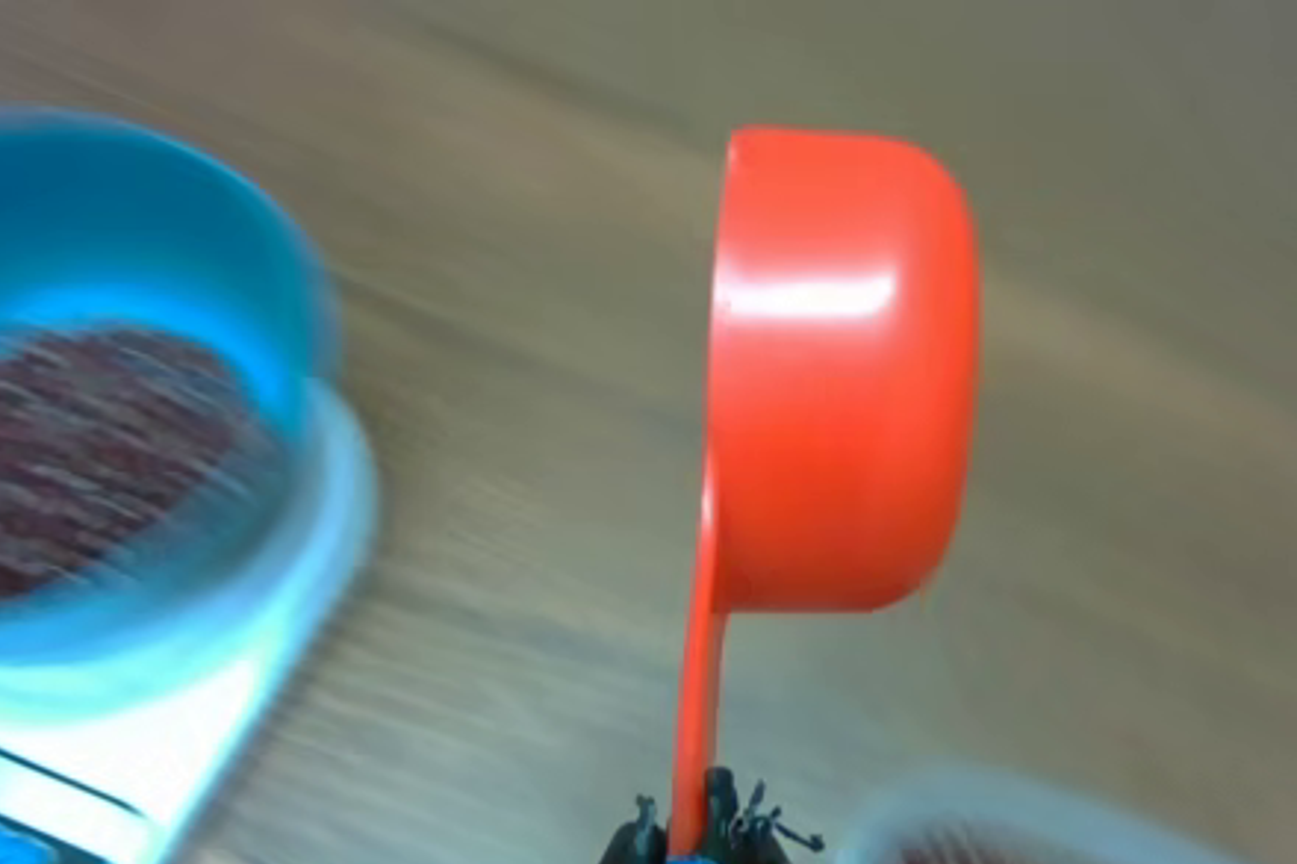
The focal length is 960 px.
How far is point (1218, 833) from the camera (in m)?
0.348
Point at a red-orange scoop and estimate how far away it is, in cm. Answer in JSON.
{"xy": [844, 275], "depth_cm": 9.9}
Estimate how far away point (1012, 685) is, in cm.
36.3
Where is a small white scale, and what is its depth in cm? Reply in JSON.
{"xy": [1, 785], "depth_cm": 27.7}
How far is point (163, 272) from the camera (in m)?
0.323
